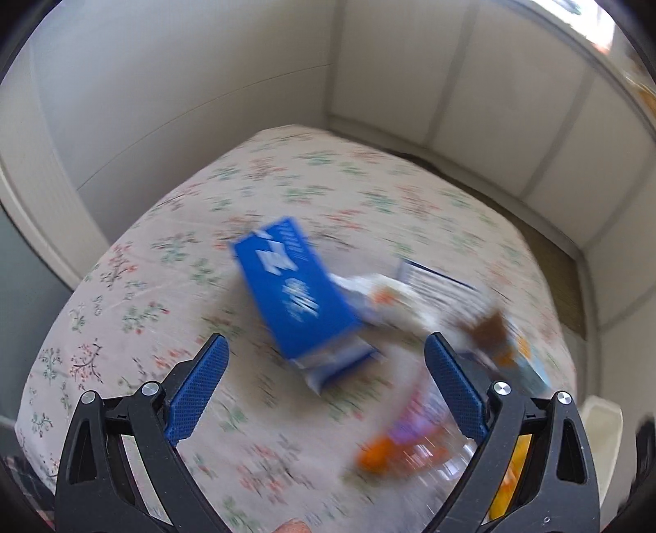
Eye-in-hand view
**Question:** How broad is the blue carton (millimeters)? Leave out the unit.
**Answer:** 53

